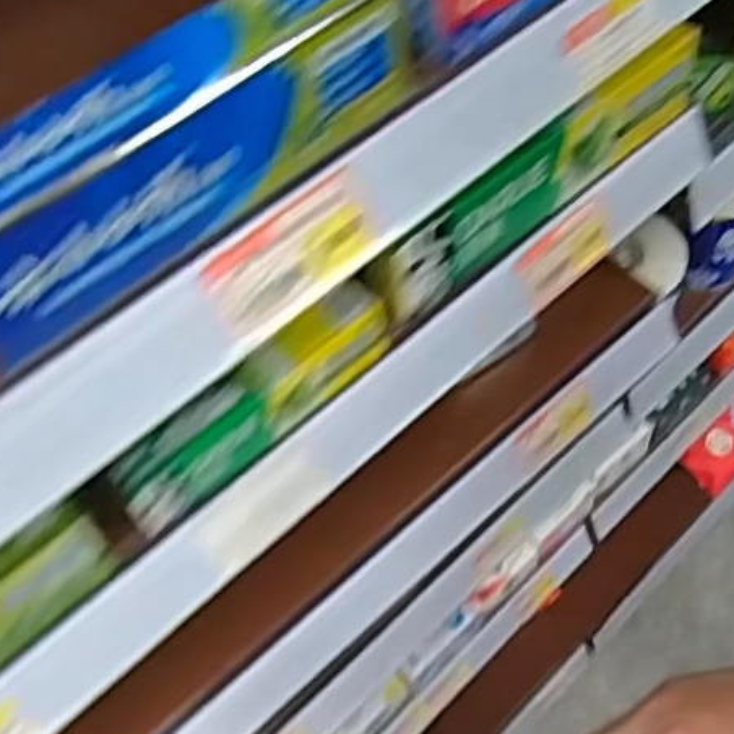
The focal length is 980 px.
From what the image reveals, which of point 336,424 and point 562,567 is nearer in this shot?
point 336,424

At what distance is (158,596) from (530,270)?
263 millimetres

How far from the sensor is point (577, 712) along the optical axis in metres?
1.600

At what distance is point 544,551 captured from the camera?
110.2cm

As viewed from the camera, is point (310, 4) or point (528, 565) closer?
point (310, 4)

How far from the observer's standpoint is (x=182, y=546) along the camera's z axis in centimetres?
46.5

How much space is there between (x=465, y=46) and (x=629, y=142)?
0.677 ft

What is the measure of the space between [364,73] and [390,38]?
1.6 centimetres

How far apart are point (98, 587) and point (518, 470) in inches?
13.85

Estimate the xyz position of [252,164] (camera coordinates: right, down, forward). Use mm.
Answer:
(-40, -71, 352)

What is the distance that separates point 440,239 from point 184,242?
18.1 centimetres

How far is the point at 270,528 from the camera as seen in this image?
49.8cm

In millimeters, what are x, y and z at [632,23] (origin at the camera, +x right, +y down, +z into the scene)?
(122, -157, 447)

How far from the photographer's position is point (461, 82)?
393 millimetres

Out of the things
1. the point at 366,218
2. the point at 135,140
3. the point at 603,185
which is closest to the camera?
the point at 135,140

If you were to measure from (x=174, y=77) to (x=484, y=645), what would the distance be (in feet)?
3.026

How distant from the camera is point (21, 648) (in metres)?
0.433

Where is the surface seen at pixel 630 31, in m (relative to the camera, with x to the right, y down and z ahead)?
(0.122, -0.154, 0.449)

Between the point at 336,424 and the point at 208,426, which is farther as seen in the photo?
the point at 336,424

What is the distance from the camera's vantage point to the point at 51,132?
0.319m

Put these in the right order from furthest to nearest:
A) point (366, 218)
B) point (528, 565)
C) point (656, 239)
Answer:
point (528, 565) → point (656, 239) → point (366, 218)

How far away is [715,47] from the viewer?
71.5 cm

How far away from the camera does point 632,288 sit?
74.9 centimetres
